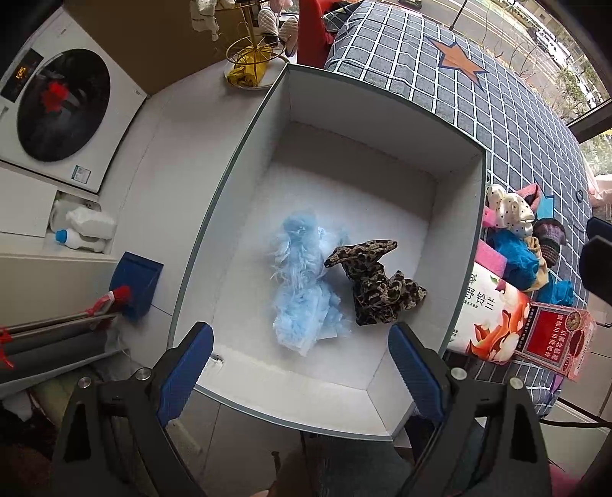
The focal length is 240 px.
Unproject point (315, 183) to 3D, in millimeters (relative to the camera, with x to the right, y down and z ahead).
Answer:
(21, -105, 309)

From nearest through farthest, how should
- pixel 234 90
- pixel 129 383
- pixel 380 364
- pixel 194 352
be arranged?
pixel 129 383, pixel 194 352, pixel 380 364, pixel 234 90

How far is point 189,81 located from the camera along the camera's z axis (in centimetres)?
38.3

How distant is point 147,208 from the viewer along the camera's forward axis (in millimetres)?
359

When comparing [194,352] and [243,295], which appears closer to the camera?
[194,352]

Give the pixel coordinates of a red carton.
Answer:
(554, 338)

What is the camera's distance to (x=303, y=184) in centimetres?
30.9

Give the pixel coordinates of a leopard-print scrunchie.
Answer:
[377,284]

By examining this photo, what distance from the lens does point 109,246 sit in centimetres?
36.2

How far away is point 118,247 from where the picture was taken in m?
0.36

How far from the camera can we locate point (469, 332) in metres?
0.27

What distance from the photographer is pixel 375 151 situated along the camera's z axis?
0.31 metres

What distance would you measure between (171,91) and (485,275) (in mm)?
727

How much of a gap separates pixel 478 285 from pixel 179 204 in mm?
487

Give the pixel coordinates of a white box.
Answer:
(458,214)

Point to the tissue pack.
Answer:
(485,317)

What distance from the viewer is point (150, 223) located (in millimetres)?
355

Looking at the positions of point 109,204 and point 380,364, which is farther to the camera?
point 109,204

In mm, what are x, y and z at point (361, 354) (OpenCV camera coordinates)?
(84, 130, 299)

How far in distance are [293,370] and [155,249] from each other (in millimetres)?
298

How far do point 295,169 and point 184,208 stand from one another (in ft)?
0.64
